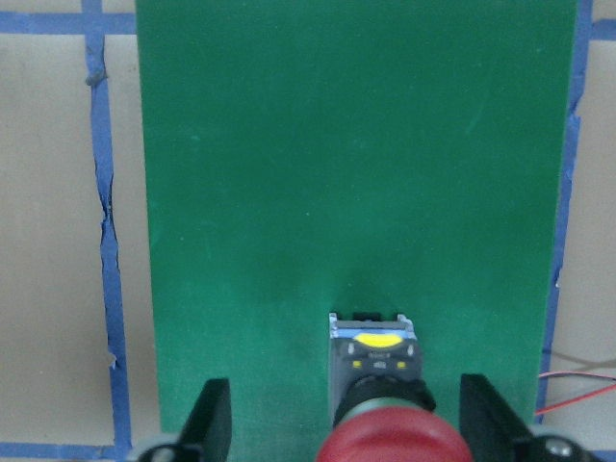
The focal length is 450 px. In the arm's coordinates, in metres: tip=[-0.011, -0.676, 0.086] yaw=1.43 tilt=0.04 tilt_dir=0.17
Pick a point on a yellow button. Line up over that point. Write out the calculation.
Yellow button: pixel (377, 341)
Going straight down, the gripper lands at: (342, 392)
Gap right in the image ≈ 0.012 m
Gap up in the image ≈ 0.019 m
Image right, in the arm's axes = (cos(yaw), sin(yaw)) = (cos(1.43), sin(1.43)) = (0.140, 0.990)
Image up, in the arm's axes = (-sin(yaw), cos(yaw)) = (-0.990, 0.140)
Move = gap right * image right + gap up * image up = 0.012 * (0.140, 0.990) + 0.019 * (-0.990, 0.140) = (-0.017, 0.015) m
Target = tip + move = (-0.011, -0.676) + (-0.017, 0.015) = (-0.028, -0.661) m
Length of the move = sqrt((-0.017)^2 + 0.015^2) = 0.023 m
Lined up before moving (within 0.02 m)? 0.023 >= 0.02, so no
